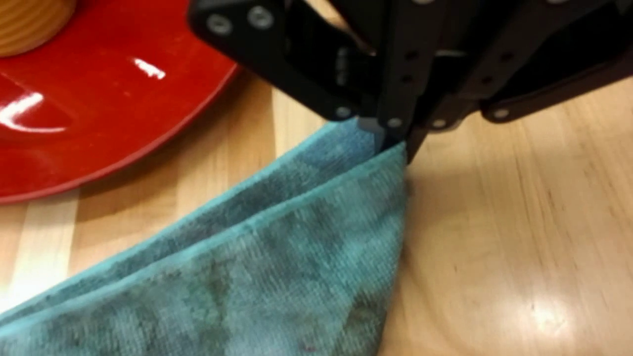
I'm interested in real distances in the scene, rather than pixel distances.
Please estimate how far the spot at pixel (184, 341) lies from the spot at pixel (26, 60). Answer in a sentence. The segment joining the spot at pixel (184, 341) and the spot at pixel (26, 60) has a length of 19.7 centimetres.
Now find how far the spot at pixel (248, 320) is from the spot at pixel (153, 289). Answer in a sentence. In the real scene, the spot at pixel (153, 289) and the spot at pixel (248, 320) are separated by 4.1 centimetres, point to point.
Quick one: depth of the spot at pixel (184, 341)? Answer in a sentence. Measured from the camera, the spot at pixel (184, 341) is 14.7 centimetres away.
